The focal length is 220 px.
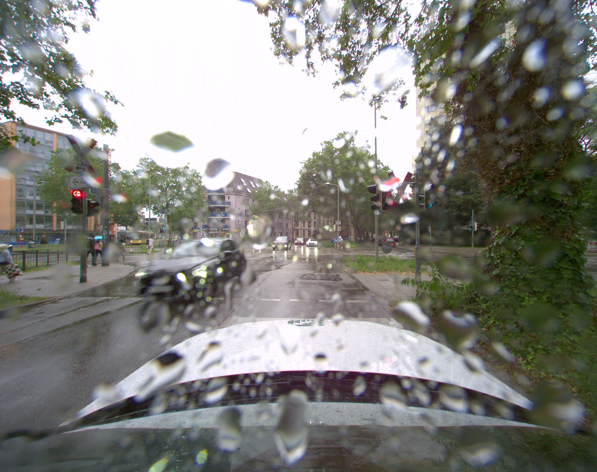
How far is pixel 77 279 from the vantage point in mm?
8256

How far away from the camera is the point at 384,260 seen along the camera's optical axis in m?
11.4

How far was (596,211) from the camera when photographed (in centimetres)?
2147

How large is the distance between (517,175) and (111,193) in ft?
116

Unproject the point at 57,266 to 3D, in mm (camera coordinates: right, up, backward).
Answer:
(-13556, -1745, -12376)

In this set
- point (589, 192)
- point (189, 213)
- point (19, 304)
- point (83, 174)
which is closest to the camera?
point (19, 304)

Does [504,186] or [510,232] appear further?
[510,232]

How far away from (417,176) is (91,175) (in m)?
11.0

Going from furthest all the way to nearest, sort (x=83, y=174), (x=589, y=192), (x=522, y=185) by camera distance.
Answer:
(x=522, y=185), (x=589, y=192), (x=83, y=174)

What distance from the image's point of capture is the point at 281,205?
57294mm

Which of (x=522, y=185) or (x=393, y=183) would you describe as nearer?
(x=393, y=183)

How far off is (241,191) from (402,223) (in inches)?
1477

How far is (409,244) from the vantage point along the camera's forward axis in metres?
40.8

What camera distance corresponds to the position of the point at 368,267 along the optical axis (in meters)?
9.67

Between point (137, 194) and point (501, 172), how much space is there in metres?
47.2

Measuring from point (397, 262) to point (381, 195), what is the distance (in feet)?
16.1

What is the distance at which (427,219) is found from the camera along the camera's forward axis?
1274 inches

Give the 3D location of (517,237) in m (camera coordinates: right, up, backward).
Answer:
(28.10, -0.41, -29.27)

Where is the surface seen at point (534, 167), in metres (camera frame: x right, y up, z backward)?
(23.86, 6.80, -23.01)

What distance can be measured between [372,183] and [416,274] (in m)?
4.04

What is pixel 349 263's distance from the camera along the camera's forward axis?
1090 centimetres

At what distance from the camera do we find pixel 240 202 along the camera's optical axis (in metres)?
54.9

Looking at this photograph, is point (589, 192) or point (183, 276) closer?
point (183, 276)
